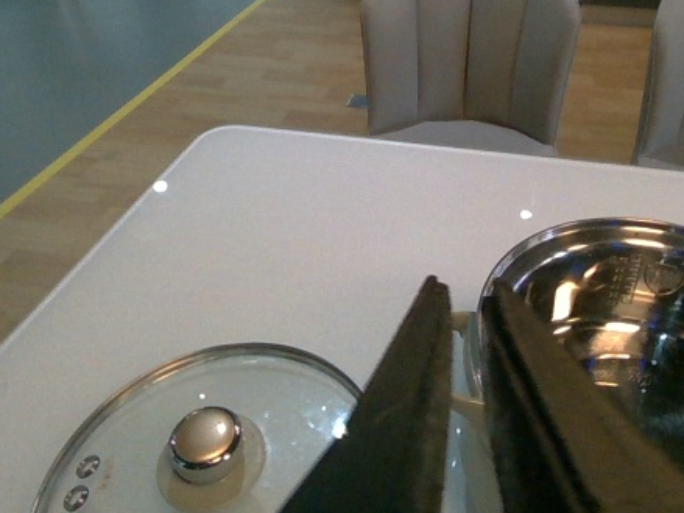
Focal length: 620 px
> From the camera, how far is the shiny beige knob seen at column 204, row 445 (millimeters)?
385 mm
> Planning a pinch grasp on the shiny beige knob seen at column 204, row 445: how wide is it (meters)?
0.044 m
